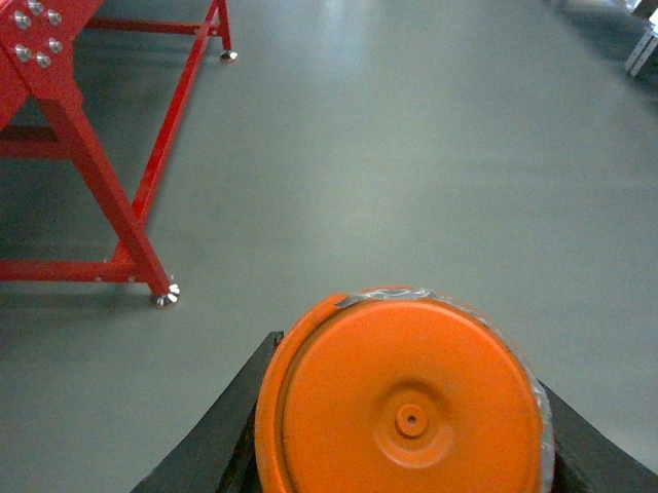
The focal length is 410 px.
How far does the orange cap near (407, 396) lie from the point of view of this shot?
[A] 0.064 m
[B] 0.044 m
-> [A]
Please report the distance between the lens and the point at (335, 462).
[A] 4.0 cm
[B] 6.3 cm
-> [B]
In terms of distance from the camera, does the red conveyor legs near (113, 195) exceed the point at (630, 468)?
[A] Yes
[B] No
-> [A]
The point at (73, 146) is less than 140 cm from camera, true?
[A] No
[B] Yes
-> [B]
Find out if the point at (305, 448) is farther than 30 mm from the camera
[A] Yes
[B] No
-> [A]
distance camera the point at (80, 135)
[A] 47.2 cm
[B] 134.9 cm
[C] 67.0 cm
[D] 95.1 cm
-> [C]
